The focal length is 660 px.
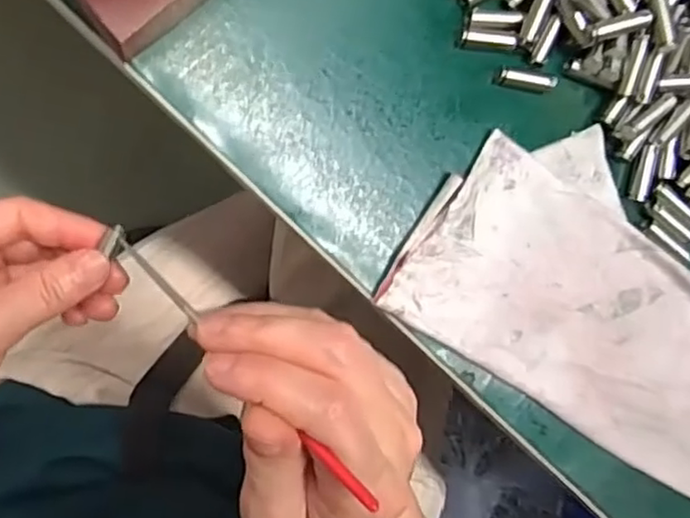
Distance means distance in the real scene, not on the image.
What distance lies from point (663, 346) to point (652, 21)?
138 mm

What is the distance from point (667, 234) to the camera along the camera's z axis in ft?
1.014

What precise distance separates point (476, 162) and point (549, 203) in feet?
0.119

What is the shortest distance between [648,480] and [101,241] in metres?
0.255

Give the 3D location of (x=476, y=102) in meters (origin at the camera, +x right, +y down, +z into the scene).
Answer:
(0.056, -0.068, 0.293)

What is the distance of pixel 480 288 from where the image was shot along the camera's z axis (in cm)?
29.2

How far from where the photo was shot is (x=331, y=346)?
20.2cm

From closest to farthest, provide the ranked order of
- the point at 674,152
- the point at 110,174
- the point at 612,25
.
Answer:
the point at 612,25 → the point at 674,152 → the point at 110,174

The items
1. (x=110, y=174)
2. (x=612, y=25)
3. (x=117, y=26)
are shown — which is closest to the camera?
(x=117, y=26)

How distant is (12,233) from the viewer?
0.797ft

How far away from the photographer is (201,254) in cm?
46.3

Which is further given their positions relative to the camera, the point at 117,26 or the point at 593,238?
the point at 593,238

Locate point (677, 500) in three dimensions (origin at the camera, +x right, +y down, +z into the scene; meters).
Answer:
(0.143, 0.104, 0.329)

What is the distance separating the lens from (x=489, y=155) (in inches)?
11.36

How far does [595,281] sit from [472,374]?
67 mm

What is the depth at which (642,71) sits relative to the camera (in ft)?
0.958

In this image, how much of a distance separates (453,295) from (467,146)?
0.063 metres

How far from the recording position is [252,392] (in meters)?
0.195

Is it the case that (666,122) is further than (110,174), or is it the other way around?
(110,174)

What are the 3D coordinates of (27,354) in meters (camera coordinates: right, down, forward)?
(-0.212, 0.064, 0.424)

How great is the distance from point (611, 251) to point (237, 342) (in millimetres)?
181

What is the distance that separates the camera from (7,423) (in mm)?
379
